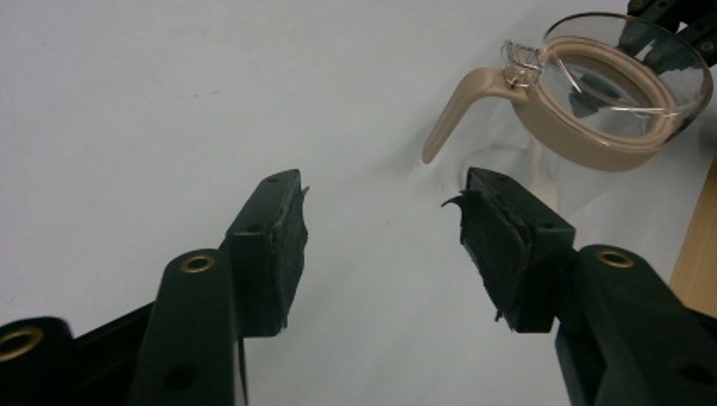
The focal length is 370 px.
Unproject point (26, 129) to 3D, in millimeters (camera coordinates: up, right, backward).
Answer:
(45, -204, -223)

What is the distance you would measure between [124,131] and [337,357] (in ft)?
0.64

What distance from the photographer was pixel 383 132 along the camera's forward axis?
0.27m

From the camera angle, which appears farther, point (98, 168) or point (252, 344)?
point (98, 168)

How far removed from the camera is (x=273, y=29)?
31.2 centimetres

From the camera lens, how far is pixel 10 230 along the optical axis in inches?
7.51

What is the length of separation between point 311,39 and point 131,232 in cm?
21.0

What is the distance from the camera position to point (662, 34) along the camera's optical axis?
208mm

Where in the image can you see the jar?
(609, 127)

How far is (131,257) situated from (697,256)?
14.62 inches

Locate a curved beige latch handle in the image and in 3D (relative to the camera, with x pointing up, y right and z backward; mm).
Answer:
[457,109], at (52, 55, -204)

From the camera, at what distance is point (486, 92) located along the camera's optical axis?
189 millimetres

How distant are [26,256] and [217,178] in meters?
0.10

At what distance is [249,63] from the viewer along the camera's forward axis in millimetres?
285

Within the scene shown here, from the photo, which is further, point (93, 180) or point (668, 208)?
point (668, 208)

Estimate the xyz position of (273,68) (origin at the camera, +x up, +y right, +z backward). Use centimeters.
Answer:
(10.6, -6.7, -28.7)

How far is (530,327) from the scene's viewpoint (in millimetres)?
82

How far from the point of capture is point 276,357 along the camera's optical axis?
181mm

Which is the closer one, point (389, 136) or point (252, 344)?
point (252, 344)
